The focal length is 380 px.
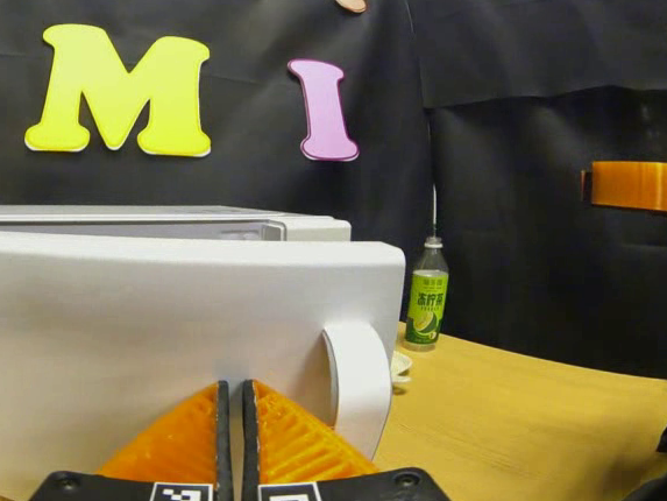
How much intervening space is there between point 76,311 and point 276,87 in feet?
2.514

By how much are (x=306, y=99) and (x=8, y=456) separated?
0.858m

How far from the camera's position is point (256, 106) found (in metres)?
0.712

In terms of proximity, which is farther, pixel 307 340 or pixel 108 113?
pixel 108 113

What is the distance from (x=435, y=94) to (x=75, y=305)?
3.926 feet

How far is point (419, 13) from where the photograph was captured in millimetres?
1044

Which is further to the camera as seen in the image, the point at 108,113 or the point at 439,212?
the point at 439,212

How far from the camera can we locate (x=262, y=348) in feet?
0.463

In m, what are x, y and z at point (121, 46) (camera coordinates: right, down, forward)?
(-0.375, -0.439, 0.512)

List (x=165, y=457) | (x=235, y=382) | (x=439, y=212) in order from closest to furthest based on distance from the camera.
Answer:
(x=165, y=457) < (x=235, y=382) < (x=439, y=212)

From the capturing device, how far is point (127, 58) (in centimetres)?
52.6

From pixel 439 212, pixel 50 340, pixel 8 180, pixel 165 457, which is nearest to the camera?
pixel 165 457

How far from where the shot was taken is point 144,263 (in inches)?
4.63

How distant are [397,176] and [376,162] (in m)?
0.094

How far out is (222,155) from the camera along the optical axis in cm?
67.2

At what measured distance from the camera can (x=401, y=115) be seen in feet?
3.340

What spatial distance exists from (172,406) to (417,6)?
1442 millimetres

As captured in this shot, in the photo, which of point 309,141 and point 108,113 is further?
point 309,141

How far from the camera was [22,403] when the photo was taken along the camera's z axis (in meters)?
0.100

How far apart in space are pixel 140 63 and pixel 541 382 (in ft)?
3.002

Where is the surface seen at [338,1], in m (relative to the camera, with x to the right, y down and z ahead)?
(0.063, -0.798, 0.850)

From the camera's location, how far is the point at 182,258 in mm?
124

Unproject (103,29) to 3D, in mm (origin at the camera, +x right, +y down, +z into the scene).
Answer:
(-405, -474, 478)
